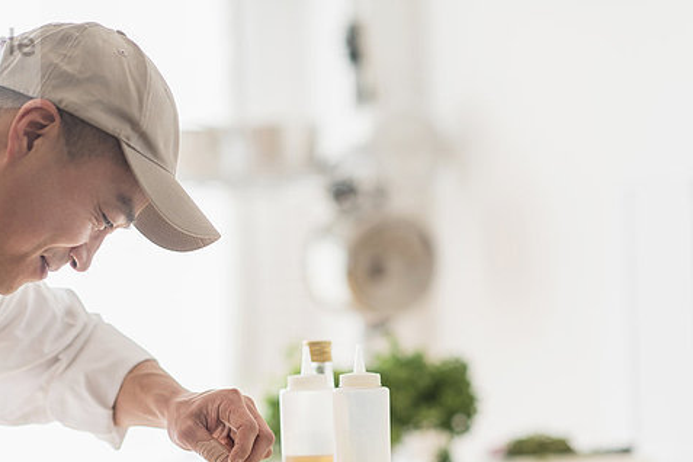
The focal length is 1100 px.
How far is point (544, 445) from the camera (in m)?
3.100
